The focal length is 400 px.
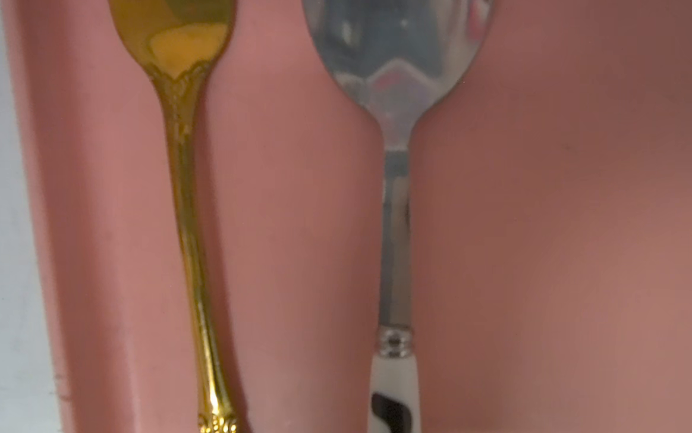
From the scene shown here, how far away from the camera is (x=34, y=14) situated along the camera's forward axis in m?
0.100

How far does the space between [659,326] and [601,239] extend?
1.02 inches

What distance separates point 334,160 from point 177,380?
0.066 meters

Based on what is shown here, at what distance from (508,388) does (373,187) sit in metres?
0.058

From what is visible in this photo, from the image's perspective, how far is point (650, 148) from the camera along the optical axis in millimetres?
86

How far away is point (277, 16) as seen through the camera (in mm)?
93

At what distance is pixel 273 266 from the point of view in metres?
0.099

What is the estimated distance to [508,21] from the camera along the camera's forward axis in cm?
8.7

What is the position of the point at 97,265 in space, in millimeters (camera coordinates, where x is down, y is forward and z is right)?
(12, 103, -59)

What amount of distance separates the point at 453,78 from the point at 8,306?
0.119m

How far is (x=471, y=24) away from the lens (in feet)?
0.272

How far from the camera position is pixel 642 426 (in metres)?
0.091

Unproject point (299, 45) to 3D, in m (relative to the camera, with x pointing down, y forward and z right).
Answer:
(-0.034, 0.093, -0.009)

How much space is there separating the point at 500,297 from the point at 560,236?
0.064ft

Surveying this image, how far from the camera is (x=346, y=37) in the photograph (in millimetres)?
85

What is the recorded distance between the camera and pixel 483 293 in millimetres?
93

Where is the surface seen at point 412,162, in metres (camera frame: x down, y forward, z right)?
(-0.011, 0.093, 0.016)

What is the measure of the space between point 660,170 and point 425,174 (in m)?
0.054
